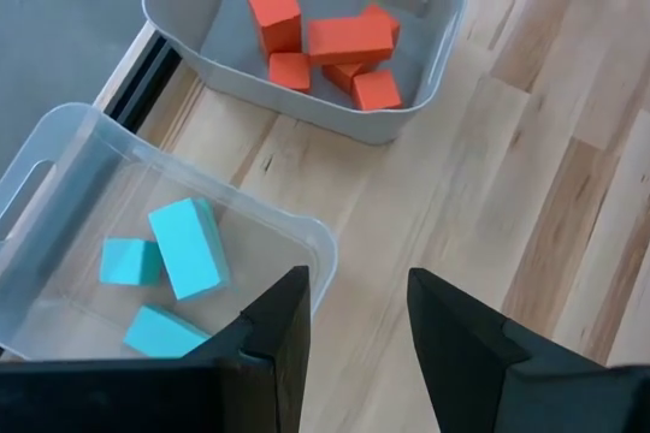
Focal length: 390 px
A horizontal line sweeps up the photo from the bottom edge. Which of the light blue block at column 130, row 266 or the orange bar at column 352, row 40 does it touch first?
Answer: The light blue block.
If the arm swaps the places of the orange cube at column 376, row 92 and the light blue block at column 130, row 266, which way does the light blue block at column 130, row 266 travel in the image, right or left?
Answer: Right.
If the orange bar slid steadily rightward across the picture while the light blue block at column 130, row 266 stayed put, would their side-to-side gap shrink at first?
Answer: No.
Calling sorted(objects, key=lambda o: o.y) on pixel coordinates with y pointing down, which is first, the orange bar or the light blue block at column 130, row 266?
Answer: The orange bar.
